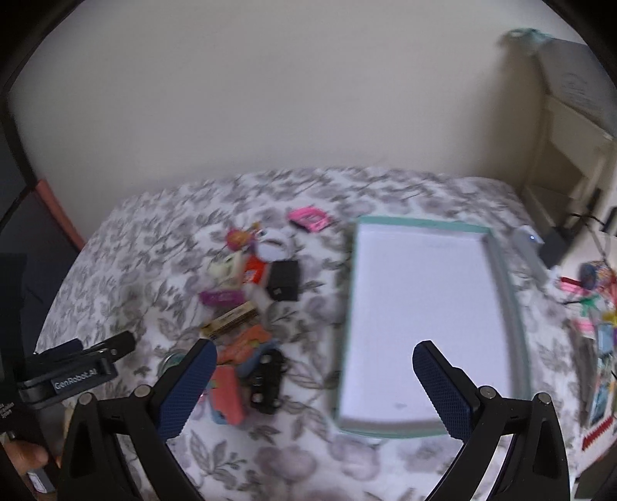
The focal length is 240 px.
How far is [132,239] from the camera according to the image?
1.573ft

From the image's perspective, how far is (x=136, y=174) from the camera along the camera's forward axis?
0.59 metres

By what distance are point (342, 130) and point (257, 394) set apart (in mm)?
509

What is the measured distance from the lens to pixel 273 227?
16.04 inches

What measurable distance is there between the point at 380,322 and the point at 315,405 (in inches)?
4.88

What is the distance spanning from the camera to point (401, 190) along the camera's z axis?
428 millimetres

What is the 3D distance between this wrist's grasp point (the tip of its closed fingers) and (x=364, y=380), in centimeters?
14.6

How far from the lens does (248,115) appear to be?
447mm

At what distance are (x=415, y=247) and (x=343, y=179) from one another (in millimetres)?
227

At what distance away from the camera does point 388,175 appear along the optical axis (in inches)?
18.24

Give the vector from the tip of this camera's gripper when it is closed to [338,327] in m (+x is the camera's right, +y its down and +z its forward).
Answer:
(0.030, 0.031, 0.153)

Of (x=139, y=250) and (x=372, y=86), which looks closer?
(x=372, y=86)

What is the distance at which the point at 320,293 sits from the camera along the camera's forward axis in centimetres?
31.5

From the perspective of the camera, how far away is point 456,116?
1.196ft

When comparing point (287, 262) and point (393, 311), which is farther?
point (287, 262)

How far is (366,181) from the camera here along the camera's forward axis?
1.497ft

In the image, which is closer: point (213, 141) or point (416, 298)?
point (416, 298)

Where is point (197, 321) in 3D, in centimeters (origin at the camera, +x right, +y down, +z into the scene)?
(-16.7, 7.3, 31.1)

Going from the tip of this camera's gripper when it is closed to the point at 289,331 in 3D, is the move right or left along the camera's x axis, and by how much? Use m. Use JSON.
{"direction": "left", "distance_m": 0.030}

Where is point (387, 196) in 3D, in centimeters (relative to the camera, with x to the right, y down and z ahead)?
(14.2, -14.2, 41.9)

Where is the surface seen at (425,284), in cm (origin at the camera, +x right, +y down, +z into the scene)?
(15.3, 1.7, 29.6)

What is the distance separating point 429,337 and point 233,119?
584 millimetres

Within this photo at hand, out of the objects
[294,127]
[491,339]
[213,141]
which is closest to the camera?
[491,339]

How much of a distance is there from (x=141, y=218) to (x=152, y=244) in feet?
0.59

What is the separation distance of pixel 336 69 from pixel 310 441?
1.976 feet

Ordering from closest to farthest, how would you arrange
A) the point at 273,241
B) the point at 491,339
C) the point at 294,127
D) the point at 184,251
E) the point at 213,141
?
1. the point at 491,339
2. the point at 273,241
3. the point at 184,251
4. the point at 294,127
5. the point at 213,141

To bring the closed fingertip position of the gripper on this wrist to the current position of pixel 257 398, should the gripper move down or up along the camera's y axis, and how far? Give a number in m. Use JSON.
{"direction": "down", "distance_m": 0.092}
